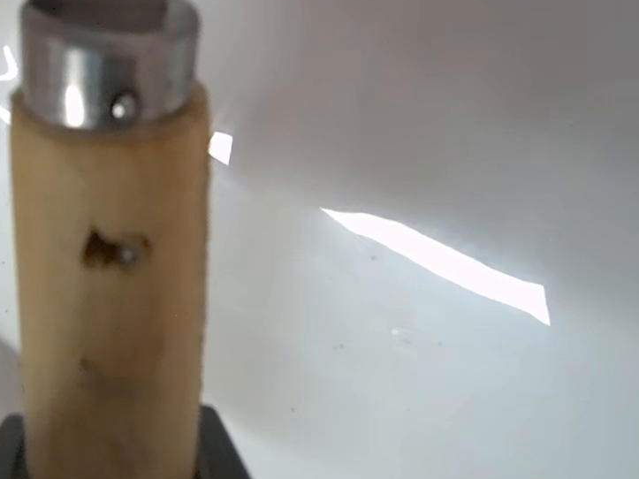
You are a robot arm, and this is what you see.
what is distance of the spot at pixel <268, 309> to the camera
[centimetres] 14.2
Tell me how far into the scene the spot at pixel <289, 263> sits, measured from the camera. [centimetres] 13.5
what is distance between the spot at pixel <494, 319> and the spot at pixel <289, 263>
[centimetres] 3.8
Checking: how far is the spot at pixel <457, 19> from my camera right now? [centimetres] 10.8
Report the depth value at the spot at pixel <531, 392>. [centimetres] 14.1
